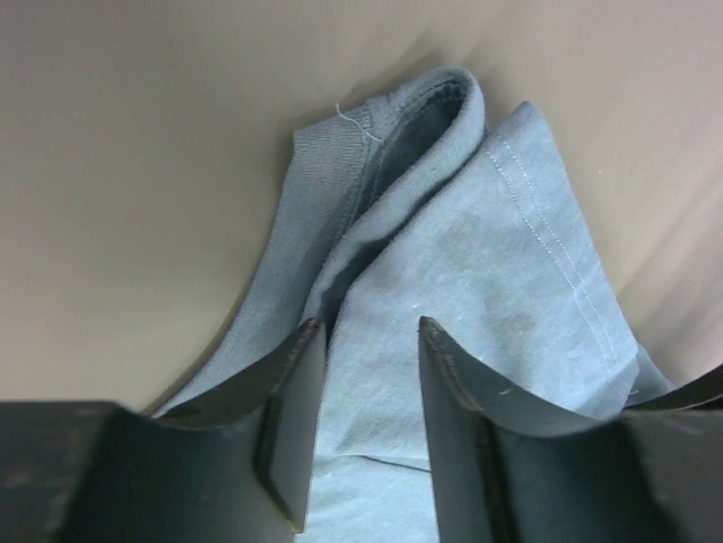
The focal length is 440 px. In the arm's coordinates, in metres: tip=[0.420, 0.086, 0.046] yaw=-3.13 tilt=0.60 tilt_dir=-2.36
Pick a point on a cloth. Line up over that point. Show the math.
Cloth: at (497, 260)
Going straight down, the gripper lands at: (356, 312)
Error right in the picture ≈ 0.058 m
Error up in the picture ≈ 0.010 m
Picture right, in the arm's axes = (cos(yaw), sin(yaw)) = (cos(-3.13), sin(-3.13)) = (-1.000, -0.012)
Picture up, in the arm's axes = (-sin(yaw), cos(yaw)) = (0.012, -1.000)
Move = error right × picture right + error up × picture up = 0.058 × (-1.000, -0.012) + 0.010 × (0.012, -1.000) = (-0.058, -0.011) m
Goal = tip + move = (0.420, 0.086) + (-0.058, -0.011) = (0.362, 0.075) m
Distance to move = √((-0.058)² + (-0.011)²) = 0.059 m
Lined up to begin with (within 0.02 m)? 0.059 ≥ 0.02, so no
